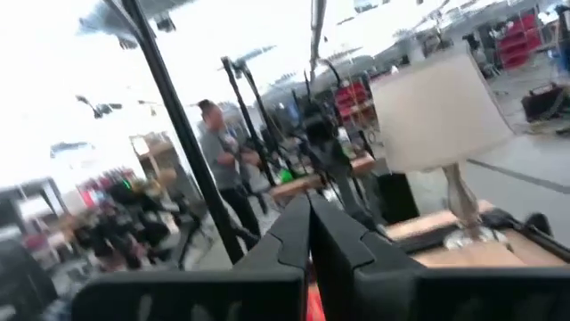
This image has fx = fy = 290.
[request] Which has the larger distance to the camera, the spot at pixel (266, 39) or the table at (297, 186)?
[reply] The spot at pixel (266, 39).
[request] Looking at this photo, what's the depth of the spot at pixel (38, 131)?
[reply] 3.32 m.
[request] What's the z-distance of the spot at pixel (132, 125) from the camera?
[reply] 3.98 m.
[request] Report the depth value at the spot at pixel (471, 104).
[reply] 0.55 m.
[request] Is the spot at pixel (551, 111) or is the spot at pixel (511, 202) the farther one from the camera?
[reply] The spot at pixel (551, 111).
